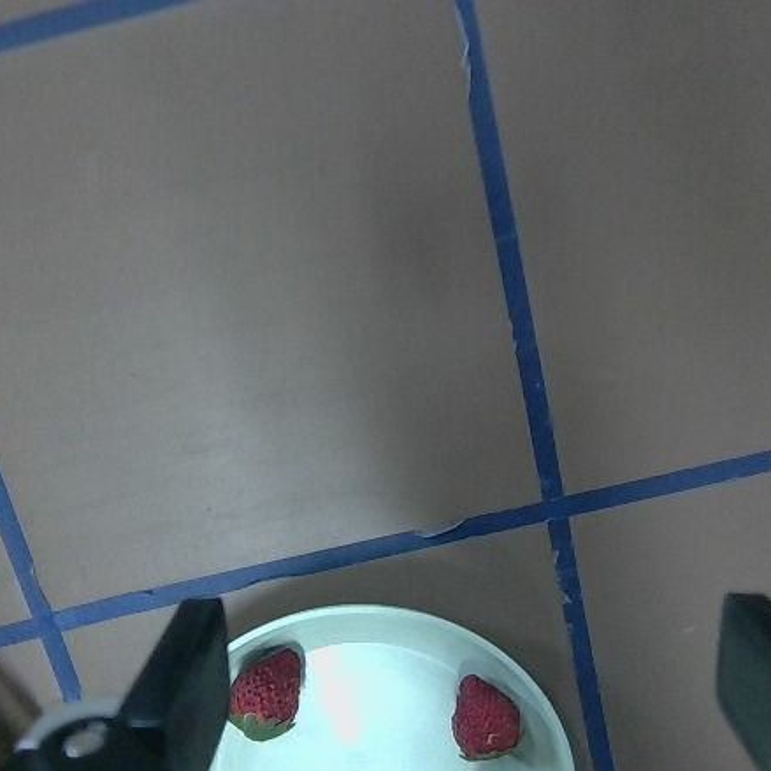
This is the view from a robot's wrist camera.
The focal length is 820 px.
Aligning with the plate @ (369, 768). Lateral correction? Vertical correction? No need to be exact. Approximately 36mm to the left and 171mm down.
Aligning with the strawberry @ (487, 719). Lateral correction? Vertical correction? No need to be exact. Approximately 17mm to the right and 130mm down.
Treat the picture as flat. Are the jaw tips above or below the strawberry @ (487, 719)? The jaw tips appear above the strawberry @ (487, 719) in the picture.
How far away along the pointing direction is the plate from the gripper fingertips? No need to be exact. About 198mm.
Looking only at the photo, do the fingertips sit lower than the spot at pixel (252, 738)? No.
